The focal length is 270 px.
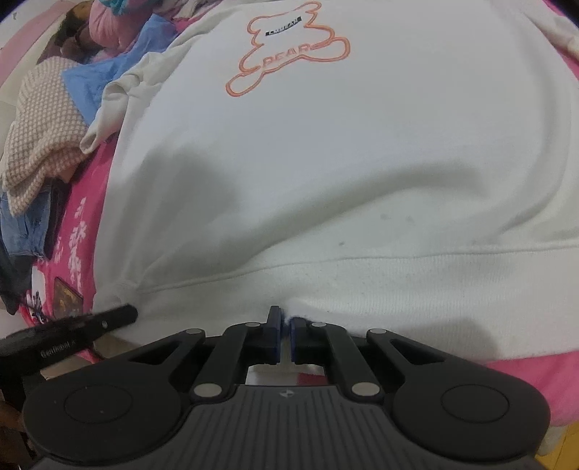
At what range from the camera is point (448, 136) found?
0.140m

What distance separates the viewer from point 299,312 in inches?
5.35

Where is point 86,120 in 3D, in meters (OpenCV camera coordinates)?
(-0.355, -0.232, 0.351)

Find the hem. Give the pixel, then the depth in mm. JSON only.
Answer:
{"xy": [415, 278], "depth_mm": 120}

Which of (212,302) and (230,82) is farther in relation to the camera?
(230,82)

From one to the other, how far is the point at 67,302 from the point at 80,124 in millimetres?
311

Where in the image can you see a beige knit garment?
(39, 130)

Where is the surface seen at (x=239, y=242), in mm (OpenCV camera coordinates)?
(-27, -3, 170)

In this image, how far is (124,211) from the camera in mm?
254

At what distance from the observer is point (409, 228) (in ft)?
0.415

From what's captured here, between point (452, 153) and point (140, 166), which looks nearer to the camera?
point (452, 153)

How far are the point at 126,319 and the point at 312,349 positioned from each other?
0.620ft

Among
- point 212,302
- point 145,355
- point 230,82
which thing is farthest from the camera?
point 230,82

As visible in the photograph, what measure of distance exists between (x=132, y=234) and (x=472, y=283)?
0.922 feet

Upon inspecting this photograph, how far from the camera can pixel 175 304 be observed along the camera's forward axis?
181mm

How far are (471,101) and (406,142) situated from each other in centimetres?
7.1

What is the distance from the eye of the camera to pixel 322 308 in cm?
13.3

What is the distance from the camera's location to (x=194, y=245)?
0.189 m

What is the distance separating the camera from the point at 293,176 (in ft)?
0.583
